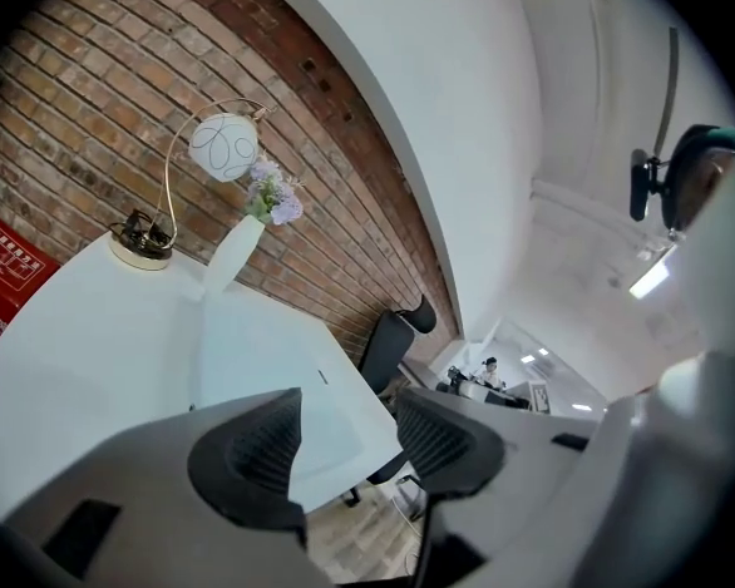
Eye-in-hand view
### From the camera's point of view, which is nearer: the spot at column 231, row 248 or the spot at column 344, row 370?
The nearer to the camera, of the spot at column 231, row 248 and the spot at column 344, row 370, is the spot at column 231, row 248.

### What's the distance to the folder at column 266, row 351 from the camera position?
The folder at column 266, row 351 has a depth from the camera of 0.405 m.

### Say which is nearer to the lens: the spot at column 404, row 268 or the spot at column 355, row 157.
Between the spot at column 355, row 157 and the spot at column 404, row 268, the nearer to the camera turns out to be the spot at column 355, row 157.

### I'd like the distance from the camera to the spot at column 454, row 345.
From where the picture was taken, the spot at column 454, row 345 is about 2.731 m away.

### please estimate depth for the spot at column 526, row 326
The range from the camera to the spot at column 526, row 326 is 2.504 m.

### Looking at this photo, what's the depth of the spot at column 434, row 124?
The camera depth at the spot at column 434, row 124 is 0.512 m.

